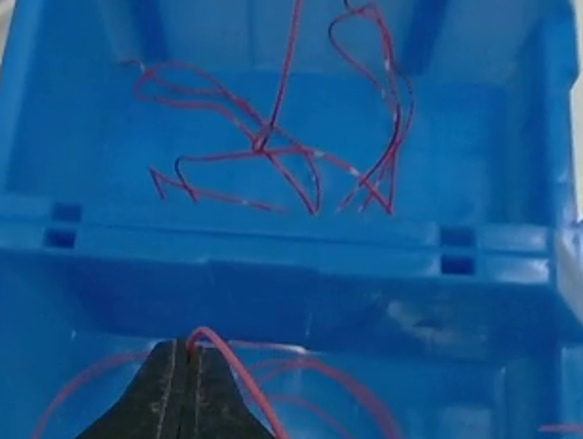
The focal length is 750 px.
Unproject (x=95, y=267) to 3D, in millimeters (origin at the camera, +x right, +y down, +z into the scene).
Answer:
(-69, 17, 258)

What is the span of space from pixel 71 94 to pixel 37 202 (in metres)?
0.08

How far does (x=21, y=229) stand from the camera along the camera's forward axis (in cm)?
25.1

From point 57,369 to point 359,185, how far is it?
0.562 feet

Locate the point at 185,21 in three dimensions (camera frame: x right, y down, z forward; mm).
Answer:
(-53, -97, 371)

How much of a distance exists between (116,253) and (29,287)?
5.5 centimetres

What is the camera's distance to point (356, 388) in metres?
0.34

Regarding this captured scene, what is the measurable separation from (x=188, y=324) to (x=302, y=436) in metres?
0.07

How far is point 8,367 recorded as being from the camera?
0.27 m

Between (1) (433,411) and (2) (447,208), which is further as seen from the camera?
(2) (447,208)

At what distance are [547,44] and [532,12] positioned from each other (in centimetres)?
1.7

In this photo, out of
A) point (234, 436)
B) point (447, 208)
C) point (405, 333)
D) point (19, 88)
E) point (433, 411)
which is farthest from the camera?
point (447, 208)

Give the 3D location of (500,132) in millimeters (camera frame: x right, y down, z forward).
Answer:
(105, -43, 392)

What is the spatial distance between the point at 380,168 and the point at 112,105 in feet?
0.47

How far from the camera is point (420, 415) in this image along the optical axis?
1.102 ft

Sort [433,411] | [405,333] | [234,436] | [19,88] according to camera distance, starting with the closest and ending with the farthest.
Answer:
1. [234,436]
2. [19,88]
3. [405,333]
4. [433,411]

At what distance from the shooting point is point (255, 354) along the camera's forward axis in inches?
13.49

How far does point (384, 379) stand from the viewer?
341mm

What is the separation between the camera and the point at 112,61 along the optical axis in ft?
1.25

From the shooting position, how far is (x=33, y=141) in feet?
0.93

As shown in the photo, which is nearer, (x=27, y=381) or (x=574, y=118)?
(x=27, y=381)

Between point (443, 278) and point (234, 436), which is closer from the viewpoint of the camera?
point (234, 436)

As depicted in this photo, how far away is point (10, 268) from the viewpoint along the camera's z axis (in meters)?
0.26
